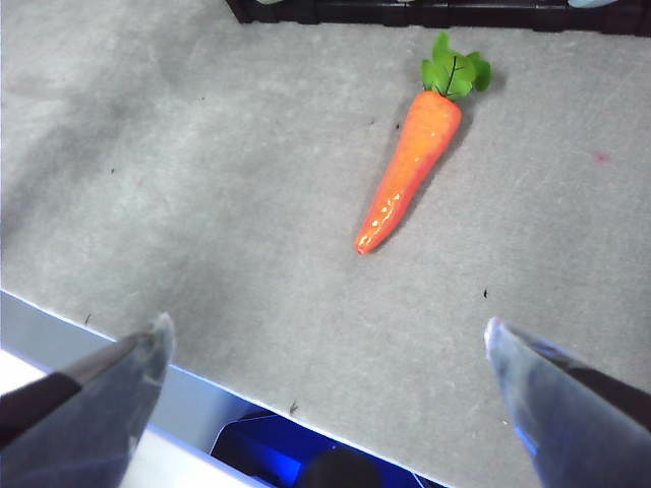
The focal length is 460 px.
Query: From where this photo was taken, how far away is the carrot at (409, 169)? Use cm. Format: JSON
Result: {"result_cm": 35.4}
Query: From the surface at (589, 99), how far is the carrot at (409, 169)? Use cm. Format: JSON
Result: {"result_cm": 15.2}
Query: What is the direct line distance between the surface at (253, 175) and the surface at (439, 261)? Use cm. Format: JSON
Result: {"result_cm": 18.9}
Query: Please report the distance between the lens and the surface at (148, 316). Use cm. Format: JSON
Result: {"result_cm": 40.4}
